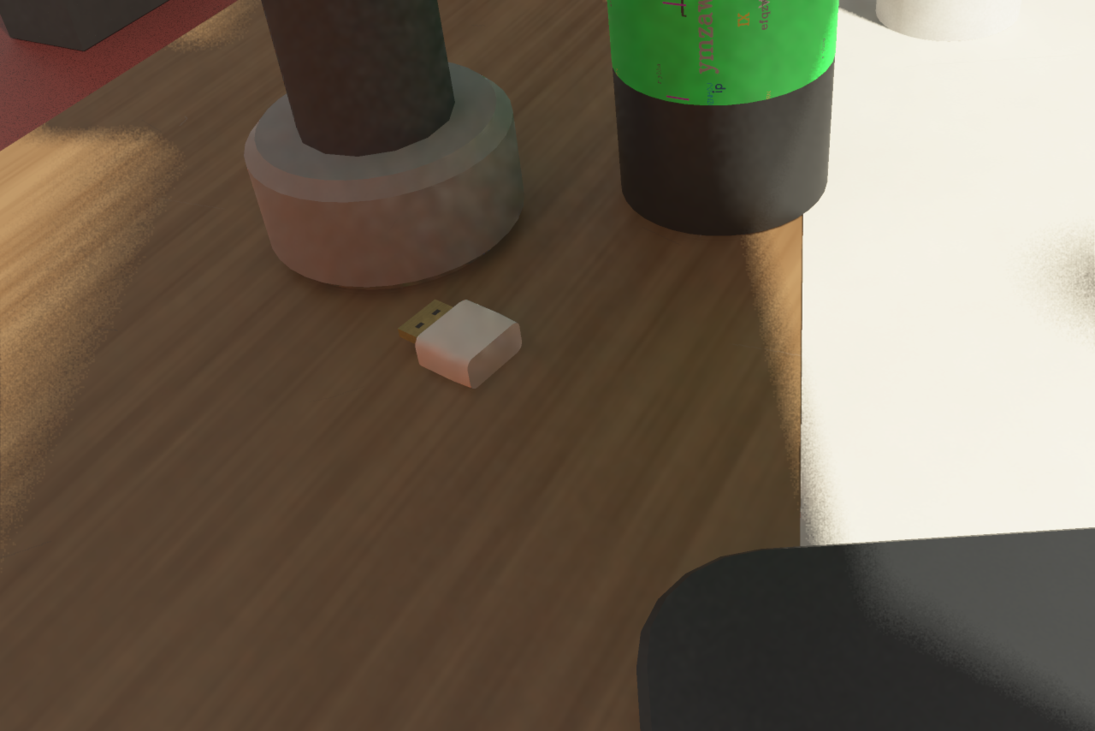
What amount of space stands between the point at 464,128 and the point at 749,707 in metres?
0.175

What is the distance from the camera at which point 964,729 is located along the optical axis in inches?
7.46

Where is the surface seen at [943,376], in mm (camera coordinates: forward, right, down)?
(267, 91, 2)

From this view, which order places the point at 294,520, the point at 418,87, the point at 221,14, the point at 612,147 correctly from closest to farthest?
the point at 294,520, the point at 418,87, the point at 612,147, the point at 221,14

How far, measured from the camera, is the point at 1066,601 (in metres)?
0.206

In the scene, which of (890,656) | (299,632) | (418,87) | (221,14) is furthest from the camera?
(221,14)

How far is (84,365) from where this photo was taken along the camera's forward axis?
0.306 meters

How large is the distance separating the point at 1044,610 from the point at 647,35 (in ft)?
0.537

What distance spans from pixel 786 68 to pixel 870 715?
16.3cm

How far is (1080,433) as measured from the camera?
0.249 metres

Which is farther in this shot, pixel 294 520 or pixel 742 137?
pixel 742 137

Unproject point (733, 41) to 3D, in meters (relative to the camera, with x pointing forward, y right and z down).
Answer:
(0.281, 0.045, -0.079)

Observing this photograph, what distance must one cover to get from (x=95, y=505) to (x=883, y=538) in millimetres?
174

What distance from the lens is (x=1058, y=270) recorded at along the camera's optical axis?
292 mm

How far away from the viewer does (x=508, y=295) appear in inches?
12.18

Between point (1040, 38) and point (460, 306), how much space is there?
0.227m

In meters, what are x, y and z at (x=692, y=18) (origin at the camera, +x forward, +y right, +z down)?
(0.279, 0.035, -0.084)

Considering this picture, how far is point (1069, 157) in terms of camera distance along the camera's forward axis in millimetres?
330

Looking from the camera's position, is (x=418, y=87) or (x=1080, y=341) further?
(x=418, y=87)

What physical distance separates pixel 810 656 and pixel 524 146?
0.211 meters

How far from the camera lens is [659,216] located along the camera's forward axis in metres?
0.324

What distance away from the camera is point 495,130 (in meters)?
0.310

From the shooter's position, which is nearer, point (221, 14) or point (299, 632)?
point (299, 632)
